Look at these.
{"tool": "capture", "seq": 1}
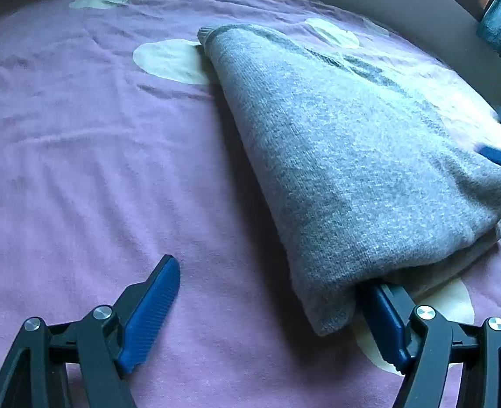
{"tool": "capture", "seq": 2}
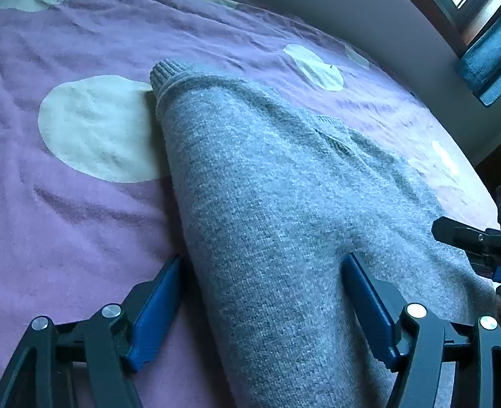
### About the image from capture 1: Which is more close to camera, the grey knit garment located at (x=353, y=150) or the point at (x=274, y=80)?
the grey knit garment located at (x=353, y=150)

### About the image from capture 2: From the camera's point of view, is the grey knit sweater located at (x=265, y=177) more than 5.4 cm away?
Yes

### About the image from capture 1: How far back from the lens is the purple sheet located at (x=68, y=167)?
Somewhere near 12.9 cm.

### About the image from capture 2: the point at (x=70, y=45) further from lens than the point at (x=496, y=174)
No

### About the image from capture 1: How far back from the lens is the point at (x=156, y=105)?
17.2 cm or so.

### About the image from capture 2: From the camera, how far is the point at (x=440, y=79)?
Approximately 79.7 cm.

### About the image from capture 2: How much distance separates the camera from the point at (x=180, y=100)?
I'd estimate 14.0 cm.

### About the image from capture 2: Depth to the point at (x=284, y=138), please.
15.1 cm, roughly.

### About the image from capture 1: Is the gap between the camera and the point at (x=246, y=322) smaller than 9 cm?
No

